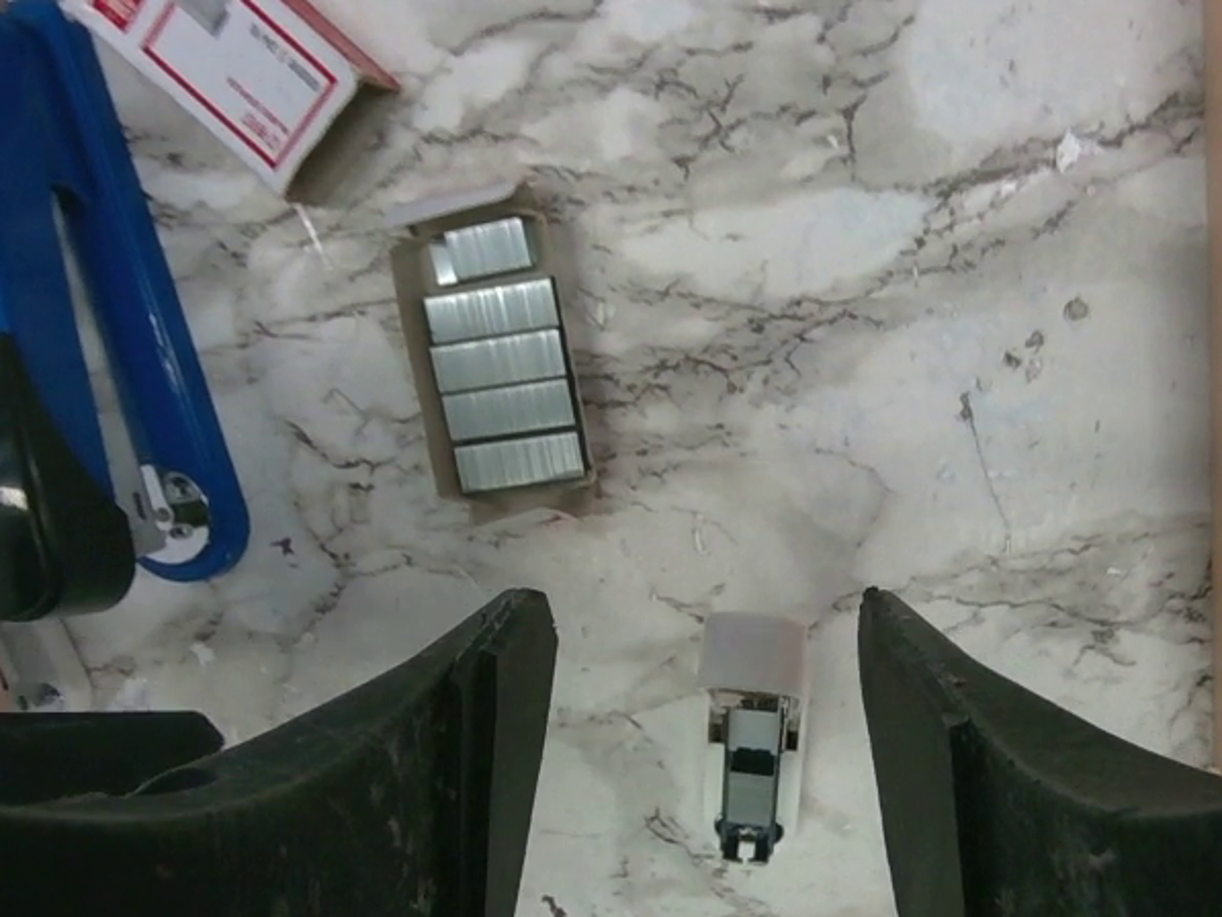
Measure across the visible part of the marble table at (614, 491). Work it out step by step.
True size ≈ 26.1 cm
Edge pixels: (246, 491), (1208, 491)
Apparent size = 1208 − 246 = 962 px
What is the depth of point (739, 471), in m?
0.236
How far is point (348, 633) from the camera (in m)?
0.259
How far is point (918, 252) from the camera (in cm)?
21.8
